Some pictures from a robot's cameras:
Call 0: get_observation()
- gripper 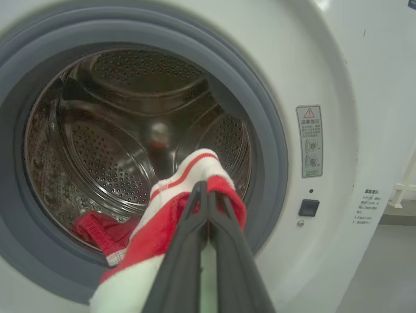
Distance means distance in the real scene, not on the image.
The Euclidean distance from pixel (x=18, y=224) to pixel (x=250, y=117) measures 27.7 cm.
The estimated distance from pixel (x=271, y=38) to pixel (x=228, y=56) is 3.9 cm.
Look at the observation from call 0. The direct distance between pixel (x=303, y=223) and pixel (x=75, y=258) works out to 28.9 cm.
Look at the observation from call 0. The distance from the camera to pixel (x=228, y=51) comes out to 17.6 cm.
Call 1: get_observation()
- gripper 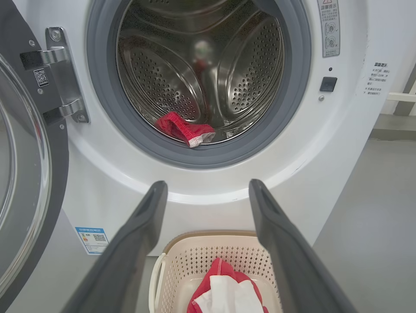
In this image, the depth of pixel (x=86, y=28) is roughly 27.2 cm.
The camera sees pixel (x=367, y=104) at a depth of 31.5 cm.
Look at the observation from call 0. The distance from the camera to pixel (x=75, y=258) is 26.7 cm.
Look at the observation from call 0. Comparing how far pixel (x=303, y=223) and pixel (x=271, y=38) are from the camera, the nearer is pixel (x=271, y=38).
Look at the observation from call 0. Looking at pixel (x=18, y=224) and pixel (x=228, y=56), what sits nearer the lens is pixel (x=228, y=56).
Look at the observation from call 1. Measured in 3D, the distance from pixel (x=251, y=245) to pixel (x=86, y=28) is 46.4 cm.
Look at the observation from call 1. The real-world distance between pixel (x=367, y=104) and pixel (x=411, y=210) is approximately 68.0 cm.
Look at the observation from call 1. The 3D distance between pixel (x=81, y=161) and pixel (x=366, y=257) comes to 69.9 cm.
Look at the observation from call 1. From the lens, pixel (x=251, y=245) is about 44.0 cm away.
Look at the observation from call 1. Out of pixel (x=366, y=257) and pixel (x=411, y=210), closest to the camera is pixel (x=366, y=257).
